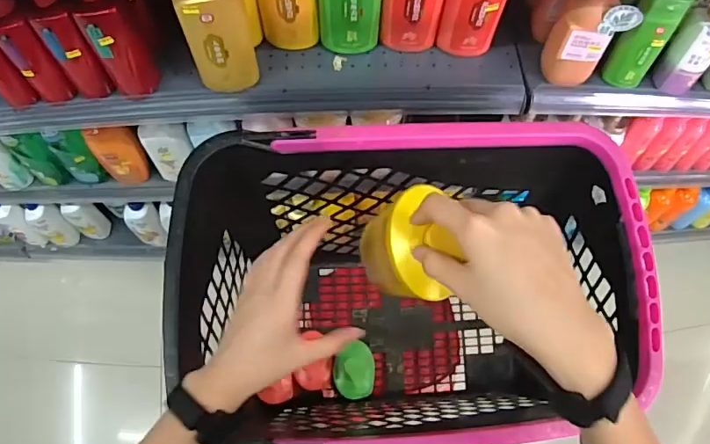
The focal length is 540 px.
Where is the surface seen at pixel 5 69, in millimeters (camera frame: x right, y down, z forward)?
(-527, -223, 666)

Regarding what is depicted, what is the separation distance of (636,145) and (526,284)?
2.845 feet

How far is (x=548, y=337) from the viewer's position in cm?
30.1

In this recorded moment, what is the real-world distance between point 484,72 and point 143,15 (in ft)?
1.717

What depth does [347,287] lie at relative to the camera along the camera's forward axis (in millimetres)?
1011

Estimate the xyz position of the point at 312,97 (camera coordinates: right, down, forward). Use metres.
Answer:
(-0.064, -0.190, 0.814)

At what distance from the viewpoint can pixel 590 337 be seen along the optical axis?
0.985 feet

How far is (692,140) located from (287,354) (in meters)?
0.995

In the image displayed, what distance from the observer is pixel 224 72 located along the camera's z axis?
0.707 metres

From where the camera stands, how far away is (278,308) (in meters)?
0.429

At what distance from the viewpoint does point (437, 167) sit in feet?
2.243

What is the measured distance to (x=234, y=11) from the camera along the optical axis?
622mm

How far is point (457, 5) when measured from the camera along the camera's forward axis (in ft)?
2.275

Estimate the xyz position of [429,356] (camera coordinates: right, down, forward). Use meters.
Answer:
(0.139, 0.251, 0.977)

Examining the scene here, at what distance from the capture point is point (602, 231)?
68.6cm
